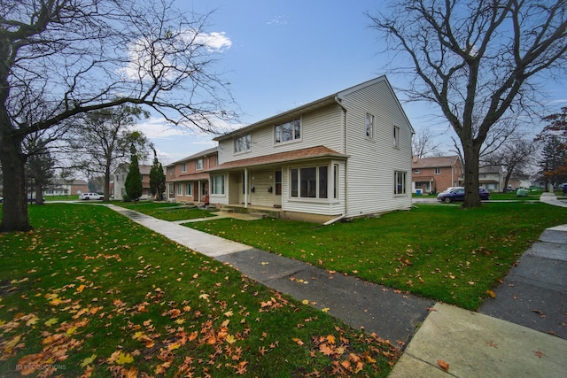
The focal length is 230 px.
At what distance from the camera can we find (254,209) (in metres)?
14.6

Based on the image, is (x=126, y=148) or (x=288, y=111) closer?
(x=288, y=111)

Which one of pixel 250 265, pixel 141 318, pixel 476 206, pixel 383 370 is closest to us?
pixel 383 370

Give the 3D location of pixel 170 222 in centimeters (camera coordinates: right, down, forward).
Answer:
(-603, 180, 1246)

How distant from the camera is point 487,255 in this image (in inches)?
230

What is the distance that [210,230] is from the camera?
980cm

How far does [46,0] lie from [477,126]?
37460 mm

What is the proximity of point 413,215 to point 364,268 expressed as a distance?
10186 mm

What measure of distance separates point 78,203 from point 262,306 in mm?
41235

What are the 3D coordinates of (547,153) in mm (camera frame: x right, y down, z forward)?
(49884, -6707, 44156)

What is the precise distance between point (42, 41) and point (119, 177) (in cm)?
4664

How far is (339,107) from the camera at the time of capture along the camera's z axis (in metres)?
11.3

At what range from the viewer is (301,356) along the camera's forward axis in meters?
2.51

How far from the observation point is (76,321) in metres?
3.16

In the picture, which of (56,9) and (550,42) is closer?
(56,9)

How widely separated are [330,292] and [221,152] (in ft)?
57.5

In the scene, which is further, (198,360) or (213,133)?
(213,133)

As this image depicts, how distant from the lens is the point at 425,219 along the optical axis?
1195 centimetres

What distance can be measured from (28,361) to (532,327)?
587 cm

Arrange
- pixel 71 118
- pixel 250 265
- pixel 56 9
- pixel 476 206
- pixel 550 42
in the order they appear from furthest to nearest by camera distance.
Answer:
pixel 476 206 > pixel 550 42 > pixel 71 118 > pixel 56 9 > pixel 250 265

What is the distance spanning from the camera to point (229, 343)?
2707mm

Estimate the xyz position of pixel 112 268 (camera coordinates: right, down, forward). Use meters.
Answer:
(-3.87, 1.80, 5.27)

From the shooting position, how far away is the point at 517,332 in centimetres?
292
